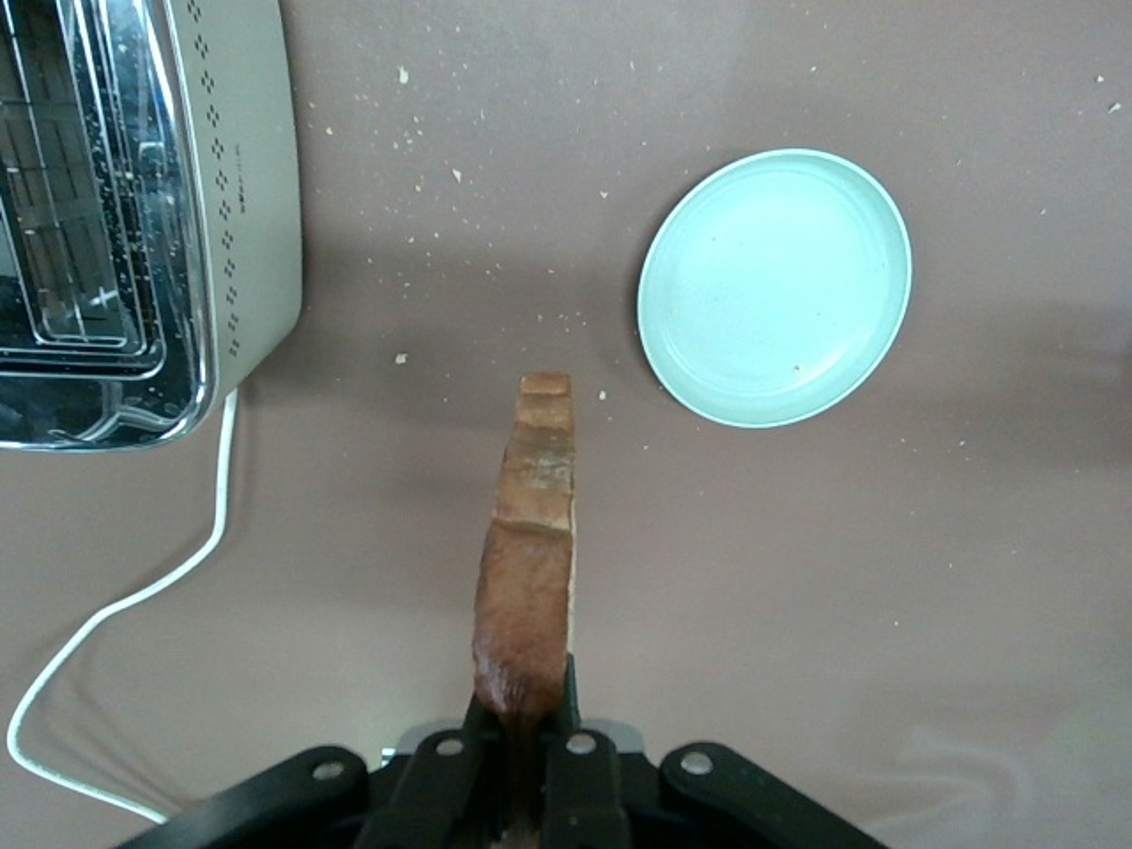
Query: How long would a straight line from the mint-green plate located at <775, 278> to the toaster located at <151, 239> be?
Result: Straight line: 390 mm.
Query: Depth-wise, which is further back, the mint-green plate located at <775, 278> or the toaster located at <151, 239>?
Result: Looks like the mint-green plate.
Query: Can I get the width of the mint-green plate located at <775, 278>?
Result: Somewhere near 202 mm.
